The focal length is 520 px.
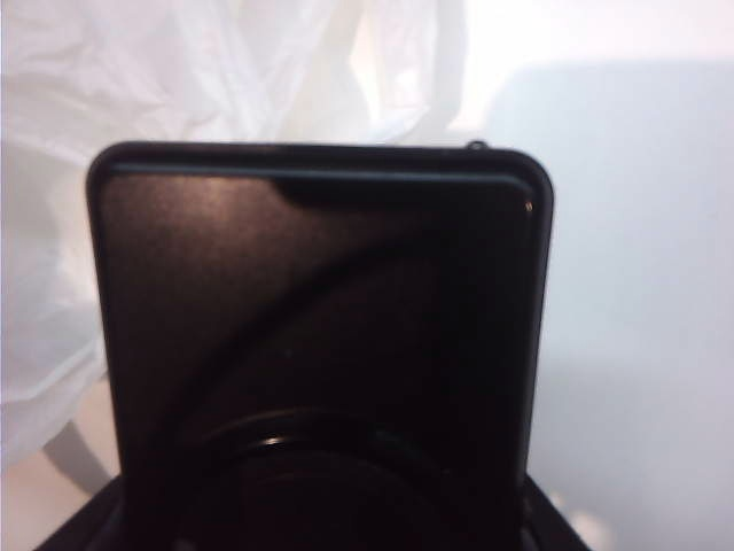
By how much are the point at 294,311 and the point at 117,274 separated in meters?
0.028

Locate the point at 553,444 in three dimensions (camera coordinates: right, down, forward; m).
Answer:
(0.064, 0.061, 0.186)

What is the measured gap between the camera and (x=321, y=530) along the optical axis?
8.2cm

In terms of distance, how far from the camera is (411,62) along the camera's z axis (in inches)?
7.52

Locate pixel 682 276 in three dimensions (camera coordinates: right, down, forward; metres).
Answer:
(0.099, 0.001, 0.168)

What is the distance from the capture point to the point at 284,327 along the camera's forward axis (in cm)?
7.9

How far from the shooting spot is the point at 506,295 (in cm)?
7.7

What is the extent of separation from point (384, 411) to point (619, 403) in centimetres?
12.9

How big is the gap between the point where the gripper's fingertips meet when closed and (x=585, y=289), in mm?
120

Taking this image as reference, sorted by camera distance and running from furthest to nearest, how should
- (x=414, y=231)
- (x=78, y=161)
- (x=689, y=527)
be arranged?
(x=78, y=161) > (x=689, y=527) > (x=414, y=231)

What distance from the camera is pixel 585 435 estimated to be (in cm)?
18.2

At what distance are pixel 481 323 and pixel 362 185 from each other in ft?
0.089

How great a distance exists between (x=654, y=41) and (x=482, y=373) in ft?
0.471

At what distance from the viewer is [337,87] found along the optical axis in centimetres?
20.3

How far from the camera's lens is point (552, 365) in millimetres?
184

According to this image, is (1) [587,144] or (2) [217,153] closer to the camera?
(2) [217,153]

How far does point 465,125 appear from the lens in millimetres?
190

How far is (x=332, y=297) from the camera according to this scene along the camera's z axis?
0.078 meters

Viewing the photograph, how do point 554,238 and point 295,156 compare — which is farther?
point 554,238

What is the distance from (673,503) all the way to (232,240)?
174mm

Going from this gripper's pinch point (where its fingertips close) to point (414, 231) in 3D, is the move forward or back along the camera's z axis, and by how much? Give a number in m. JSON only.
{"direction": "back", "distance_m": 0.020}

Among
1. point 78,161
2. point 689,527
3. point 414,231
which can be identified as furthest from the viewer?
point 78,161

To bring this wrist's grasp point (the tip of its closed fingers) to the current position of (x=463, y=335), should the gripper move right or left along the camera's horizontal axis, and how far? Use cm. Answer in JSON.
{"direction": "right", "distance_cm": 2.3}

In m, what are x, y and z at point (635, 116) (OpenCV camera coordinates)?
(0.085, -0.051, 0.170)

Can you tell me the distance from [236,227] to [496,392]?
0.153 feet

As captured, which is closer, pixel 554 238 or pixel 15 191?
pixel 554 238

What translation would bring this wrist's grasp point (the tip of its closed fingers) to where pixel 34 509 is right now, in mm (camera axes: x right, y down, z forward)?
(-180, 94, 195)
